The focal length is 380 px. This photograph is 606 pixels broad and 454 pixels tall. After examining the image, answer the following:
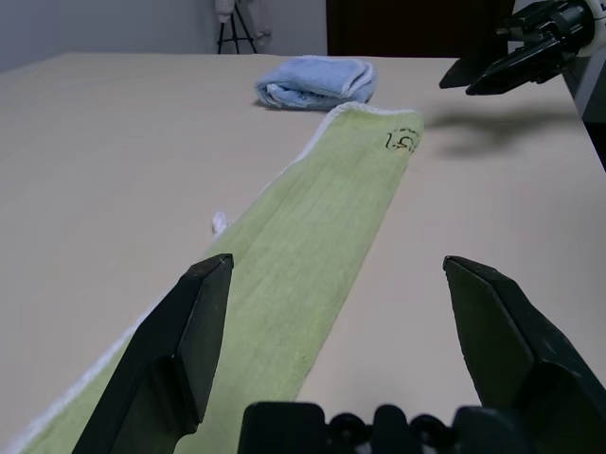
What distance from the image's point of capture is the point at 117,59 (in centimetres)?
91.6

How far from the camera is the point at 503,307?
89 millimetres

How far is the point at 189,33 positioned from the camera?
6.494ft

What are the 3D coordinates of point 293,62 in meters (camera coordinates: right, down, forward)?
(-0.016, -0.264, 0.592)

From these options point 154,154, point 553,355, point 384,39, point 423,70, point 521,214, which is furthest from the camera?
point 384,39

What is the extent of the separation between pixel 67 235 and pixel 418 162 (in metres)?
0.351

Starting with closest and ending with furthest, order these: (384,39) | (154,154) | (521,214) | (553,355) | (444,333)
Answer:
(553,355) → (444,333) → (521,214) → (154,154) → (384,39)

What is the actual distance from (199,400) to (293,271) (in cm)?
19.1

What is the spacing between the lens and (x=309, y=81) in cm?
51.5

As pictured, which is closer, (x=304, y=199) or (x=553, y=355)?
(x=553, y=355)

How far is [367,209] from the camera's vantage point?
0.336m

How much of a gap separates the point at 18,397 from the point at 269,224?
0.661 ft

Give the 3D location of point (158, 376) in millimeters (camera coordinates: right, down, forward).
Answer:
(-29, 29, 75)

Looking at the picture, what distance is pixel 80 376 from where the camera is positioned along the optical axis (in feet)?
0.728

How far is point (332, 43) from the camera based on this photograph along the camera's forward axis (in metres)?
1.618

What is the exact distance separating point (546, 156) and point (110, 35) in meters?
1.528

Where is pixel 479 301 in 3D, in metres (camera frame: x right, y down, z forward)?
(0.047, 0.019, 0.099)

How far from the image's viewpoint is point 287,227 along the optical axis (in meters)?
0.322

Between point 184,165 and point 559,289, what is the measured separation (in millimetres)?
378

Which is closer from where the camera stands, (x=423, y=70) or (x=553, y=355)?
(x=553, y=355)

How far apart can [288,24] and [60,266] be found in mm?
2565

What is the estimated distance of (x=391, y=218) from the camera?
12.87 inches

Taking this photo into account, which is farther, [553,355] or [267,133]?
[267,133]
